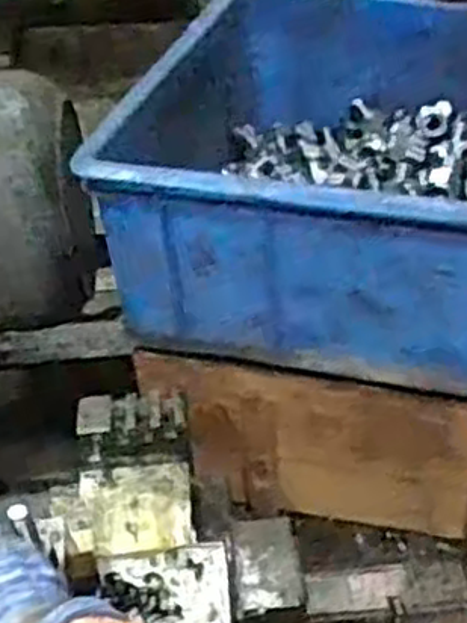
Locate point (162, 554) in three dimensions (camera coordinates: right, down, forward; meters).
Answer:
(-0.038, 0.130, 0.528)

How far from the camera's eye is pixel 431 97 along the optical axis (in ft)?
2.667

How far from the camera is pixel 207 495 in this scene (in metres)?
0.621

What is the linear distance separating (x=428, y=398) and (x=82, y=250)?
279 millimetres

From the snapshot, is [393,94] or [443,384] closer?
[443,384]

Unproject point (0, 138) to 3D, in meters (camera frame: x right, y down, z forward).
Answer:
(-0.156, -0.116, 0.698)

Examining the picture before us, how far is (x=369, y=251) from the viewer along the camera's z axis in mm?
595

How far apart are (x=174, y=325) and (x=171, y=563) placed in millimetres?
195

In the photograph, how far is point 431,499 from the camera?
0.741m

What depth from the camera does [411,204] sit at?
56.0 cm

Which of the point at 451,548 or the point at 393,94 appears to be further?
the point at 393,94

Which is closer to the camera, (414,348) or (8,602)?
(8,602)

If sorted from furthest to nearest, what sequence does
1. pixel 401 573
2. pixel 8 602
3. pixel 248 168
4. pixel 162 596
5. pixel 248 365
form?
pixel 248 168, pixel 248 365, pixel 401 573, pixel 162 596, pixel 8 602

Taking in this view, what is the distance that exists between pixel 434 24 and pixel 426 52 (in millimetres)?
21

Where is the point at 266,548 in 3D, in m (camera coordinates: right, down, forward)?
(0.020, 0.144, 0.595)

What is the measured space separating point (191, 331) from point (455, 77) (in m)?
0.314

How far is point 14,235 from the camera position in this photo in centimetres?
71.6

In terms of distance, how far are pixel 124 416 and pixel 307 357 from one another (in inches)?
4.94

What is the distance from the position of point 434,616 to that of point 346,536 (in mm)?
202

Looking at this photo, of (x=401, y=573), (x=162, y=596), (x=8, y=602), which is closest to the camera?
(x=8, y=602)

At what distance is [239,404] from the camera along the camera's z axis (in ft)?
2.312

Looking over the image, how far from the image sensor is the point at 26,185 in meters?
0.707

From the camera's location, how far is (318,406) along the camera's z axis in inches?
27.32
